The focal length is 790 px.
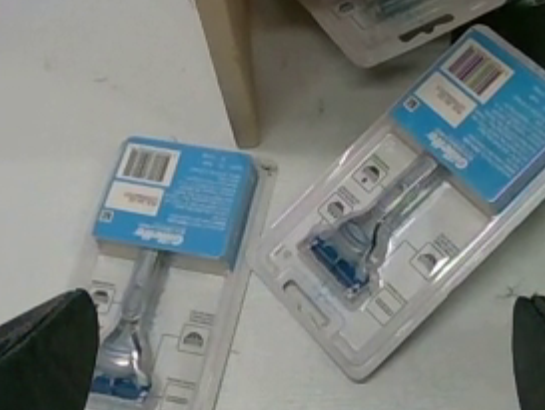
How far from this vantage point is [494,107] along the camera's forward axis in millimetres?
418

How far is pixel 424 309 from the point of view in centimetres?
41.9

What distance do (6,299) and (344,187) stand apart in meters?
0.210

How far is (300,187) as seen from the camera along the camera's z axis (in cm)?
48.7

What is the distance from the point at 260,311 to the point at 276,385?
0.044 meters

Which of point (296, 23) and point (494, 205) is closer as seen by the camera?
point (494, 205)

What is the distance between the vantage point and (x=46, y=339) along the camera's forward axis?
127 mm

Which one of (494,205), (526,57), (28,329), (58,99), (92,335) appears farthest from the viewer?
(58,99)

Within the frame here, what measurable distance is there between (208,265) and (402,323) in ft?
0.381

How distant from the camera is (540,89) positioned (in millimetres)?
412

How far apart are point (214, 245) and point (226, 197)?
0.031m

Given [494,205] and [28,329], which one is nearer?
[28,329]

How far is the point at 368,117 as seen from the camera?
1.654ft

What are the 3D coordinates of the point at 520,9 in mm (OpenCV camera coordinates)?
(149, -118, 464)

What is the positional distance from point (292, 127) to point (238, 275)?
4.19 inches

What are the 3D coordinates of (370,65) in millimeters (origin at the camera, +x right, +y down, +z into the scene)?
(58, -82, 458)

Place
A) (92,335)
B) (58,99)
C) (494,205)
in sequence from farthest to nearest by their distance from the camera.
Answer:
(58,99)
(494,205)
(92,335)

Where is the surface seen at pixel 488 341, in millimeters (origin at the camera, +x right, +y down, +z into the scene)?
(120, 76, 428)

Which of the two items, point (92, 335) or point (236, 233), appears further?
point (236, 233)

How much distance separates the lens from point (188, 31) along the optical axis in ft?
1.817

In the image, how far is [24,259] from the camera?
486 millimetres

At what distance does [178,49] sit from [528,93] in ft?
0.807

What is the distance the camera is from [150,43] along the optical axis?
552mm
